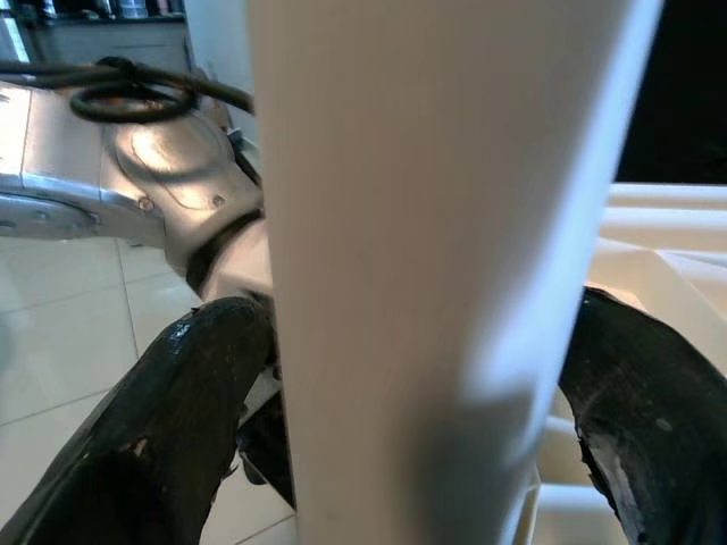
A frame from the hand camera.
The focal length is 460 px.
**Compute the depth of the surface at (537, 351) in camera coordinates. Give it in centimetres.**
6.5 cm.

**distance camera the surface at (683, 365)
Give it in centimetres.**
6.7 cm.

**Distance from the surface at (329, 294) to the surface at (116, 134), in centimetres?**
17.4 cm.

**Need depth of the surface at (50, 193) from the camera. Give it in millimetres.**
186 mm.

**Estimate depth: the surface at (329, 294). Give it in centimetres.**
6.4 cm.

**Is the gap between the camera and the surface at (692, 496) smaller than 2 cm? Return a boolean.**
False

